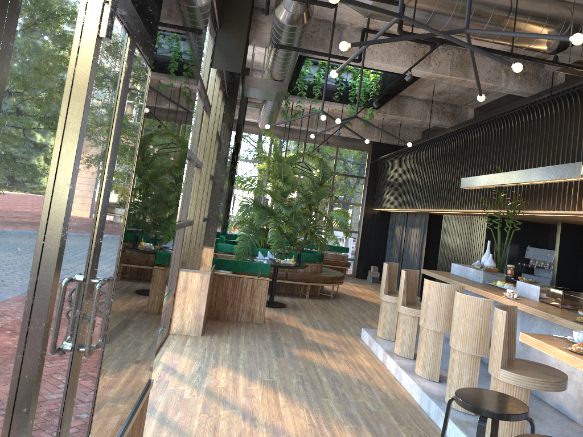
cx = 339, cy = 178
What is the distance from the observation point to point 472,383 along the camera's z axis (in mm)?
4240

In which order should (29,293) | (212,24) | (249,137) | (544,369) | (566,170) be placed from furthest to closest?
1. (249,137)
2. (212,24)
3. (566,170)
4. (544,369)
5. (29,293)

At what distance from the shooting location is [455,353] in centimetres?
440

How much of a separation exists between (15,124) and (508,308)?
11.9 feet

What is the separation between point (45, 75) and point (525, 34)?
232 cm

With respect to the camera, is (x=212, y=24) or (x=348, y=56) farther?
(x=348, y=56)

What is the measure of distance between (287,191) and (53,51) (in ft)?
31.1

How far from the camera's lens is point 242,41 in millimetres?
6397

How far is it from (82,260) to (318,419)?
3.28 m

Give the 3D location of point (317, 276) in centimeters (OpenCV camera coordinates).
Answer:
(-42, 192, 990)

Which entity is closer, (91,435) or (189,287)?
(91,435)

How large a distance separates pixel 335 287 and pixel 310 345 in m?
5.69

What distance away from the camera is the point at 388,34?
545 cm

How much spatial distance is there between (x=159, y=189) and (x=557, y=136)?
574 centimetres

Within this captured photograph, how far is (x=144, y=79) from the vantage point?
1388 millimetres

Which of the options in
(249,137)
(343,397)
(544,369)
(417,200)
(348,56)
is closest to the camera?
(544,369)

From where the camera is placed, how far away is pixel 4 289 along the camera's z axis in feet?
4.25

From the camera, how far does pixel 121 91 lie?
4.51ft

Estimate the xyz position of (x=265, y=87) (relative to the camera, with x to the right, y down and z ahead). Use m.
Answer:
(-1.09, -1.32, 7.37)

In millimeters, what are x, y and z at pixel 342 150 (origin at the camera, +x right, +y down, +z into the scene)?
(80, -818, 14985)

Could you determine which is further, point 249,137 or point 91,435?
point 249,137

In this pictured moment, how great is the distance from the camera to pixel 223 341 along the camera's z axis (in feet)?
19.7

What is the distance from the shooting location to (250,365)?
5.23 meters
